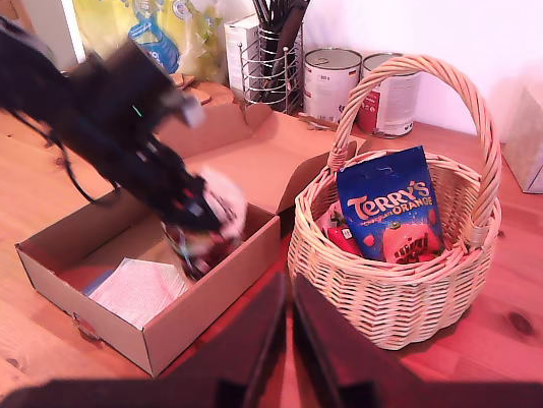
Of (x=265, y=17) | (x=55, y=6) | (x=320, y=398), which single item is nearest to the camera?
(x=320, y=398)

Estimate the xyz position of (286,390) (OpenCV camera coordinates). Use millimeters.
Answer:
(14, 172, 433)

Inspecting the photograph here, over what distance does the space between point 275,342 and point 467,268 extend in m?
0.346

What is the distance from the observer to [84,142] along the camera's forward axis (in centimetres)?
39.1

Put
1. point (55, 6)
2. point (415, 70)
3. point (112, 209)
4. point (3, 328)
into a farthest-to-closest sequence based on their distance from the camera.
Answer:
point (55, 6) > point (112, 209) > point (3, 328) > point (415, 70)

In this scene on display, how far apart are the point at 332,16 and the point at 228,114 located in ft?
1.061

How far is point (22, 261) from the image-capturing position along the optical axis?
1.693ft

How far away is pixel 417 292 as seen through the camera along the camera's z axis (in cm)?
39.7

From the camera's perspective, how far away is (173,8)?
0.867m

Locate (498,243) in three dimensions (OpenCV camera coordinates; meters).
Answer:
(0.292, 0.051, 0.590)

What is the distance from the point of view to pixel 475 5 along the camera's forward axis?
702mm

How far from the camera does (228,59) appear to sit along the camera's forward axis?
2.911 ft

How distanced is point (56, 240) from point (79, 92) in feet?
0.764

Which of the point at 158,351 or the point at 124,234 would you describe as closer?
the point at 158,351

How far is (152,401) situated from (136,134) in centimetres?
39.0

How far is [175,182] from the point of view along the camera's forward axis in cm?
45.4

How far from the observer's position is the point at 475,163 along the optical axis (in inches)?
29.20

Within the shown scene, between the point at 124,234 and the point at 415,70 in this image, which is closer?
the point at 415,70

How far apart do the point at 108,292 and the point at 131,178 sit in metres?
0.171

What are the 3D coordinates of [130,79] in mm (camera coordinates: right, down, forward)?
(-121, -106, 395)

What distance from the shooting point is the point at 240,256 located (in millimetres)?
502

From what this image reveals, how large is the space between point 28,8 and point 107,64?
1.074 meters
